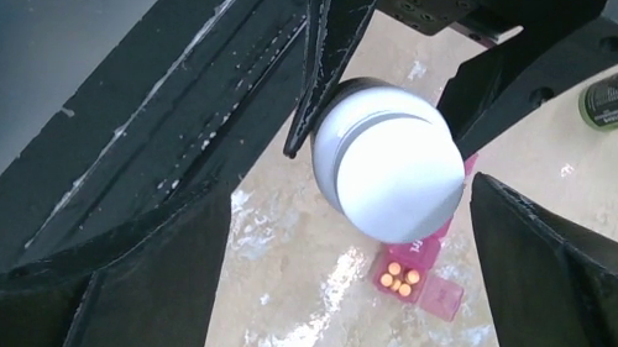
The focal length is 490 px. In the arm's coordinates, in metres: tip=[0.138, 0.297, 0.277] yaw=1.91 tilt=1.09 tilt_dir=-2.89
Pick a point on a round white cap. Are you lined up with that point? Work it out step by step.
Round white cap: at (401, 174)
Going straight down, the gripper lands at: (350, 185)
Offset right in the picture ≈ 0.013 m
Offset up in the picture ≈ 0.003 m
Picture right, in the arm's axes = (cos(yaw), sin(yaw)) = (cos(1.91), sin(1.91)) = (-0.333, 0.943)
Picture up, in the arm's axes = (-sin(yaw), cos(yaw)) = (-0.943, -0.333)
Move = offset right × picture right + offset up × picture up = 0.013 × (-0.333, 0.943) + 0.003 × (-0.943, -0.333) = (-0.007, 0.011) m
New position = tip + move = (0.138, 0.297) + (-0.007, 0.011) = (0.131, 0.308) m
Distance to move = √((-0.007)² + 0.011²) = 0.013 m
Lined up (within 0.02 m)? 0.013 < 0.02, so yes
